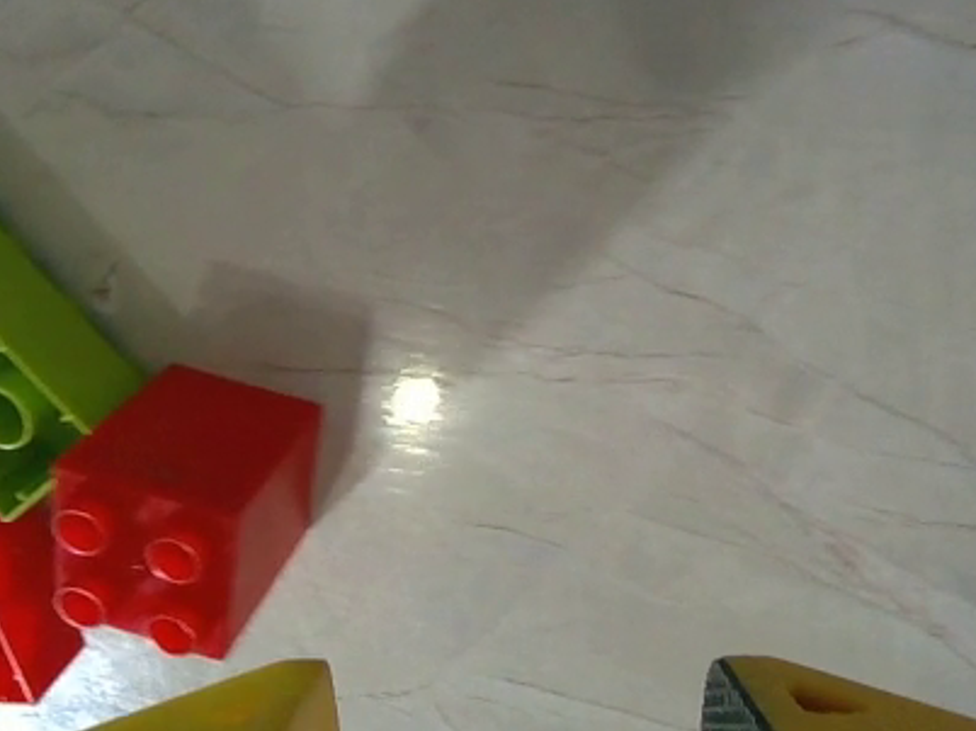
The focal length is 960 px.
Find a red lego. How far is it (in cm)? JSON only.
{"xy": [185, 499], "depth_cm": 15.0}
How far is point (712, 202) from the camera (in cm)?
15.2
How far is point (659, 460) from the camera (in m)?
0.17
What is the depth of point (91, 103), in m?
0.17
